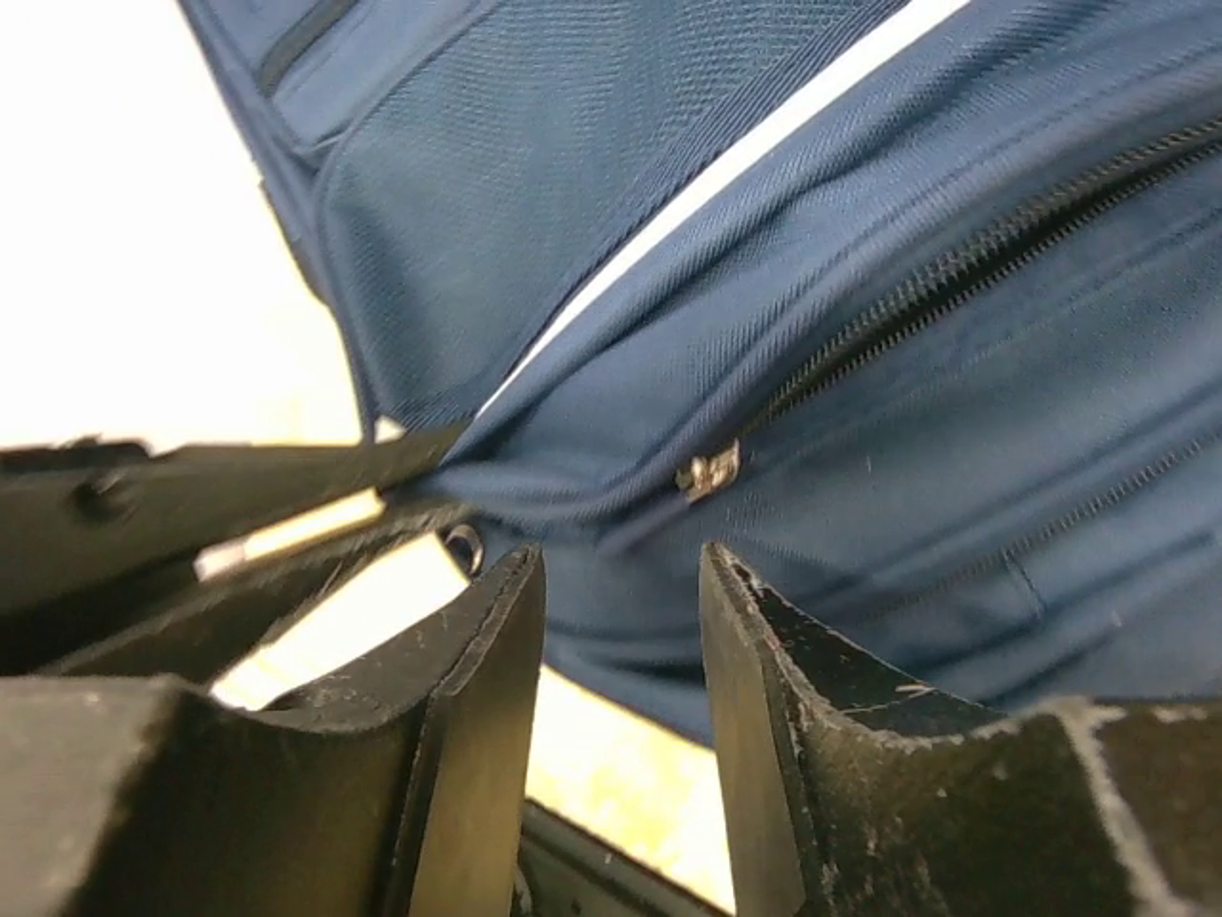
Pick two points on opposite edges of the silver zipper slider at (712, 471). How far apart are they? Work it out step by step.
Real size ≈ 1.3 cm
Edges: (680, 488), (740, 458)
Apparent size = √((740 − 680)² + (488 − 458)²) = 67 px
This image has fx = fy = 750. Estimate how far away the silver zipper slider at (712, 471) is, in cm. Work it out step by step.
Depth = focal length × real size / apparent size = 750 × 1.3 / 67 = 14.6 cm
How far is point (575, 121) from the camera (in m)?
0.190
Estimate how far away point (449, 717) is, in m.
0.070
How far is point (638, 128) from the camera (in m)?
0.171
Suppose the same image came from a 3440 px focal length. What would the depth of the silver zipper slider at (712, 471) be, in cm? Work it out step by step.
Depth = focal length × real size / apparent size = 3440 × 1.3 / 67 = 66.7 cm
